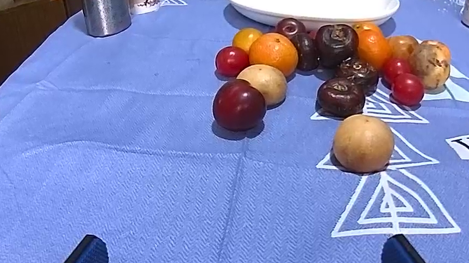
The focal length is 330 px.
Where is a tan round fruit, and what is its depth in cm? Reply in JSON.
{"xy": [362, 139], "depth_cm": 21.2}
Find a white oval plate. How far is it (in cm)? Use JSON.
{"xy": [317, 0], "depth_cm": 49.3}
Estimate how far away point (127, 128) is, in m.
0.266
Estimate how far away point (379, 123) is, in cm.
21.8
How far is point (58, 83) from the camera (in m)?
0.331
